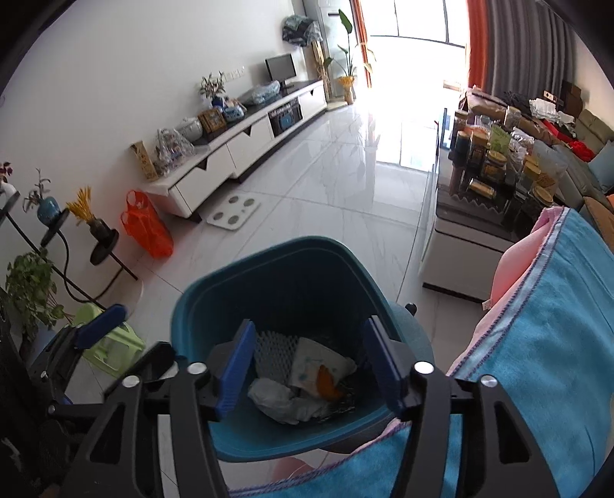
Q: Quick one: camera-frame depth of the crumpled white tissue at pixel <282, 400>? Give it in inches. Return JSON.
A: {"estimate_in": 11}
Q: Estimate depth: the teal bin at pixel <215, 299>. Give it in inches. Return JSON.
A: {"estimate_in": 10}
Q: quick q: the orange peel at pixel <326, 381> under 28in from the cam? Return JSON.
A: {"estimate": true}
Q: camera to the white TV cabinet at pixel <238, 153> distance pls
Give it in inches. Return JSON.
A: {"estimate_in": 59}
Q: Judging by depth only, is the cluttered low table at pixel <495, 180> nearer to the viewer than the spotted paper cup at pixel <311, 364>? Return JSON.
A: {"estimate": false}
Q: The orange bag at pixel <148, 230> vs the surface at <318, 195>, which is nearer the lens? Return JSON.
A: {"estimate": "orange bag at pixel <148, 230>"}
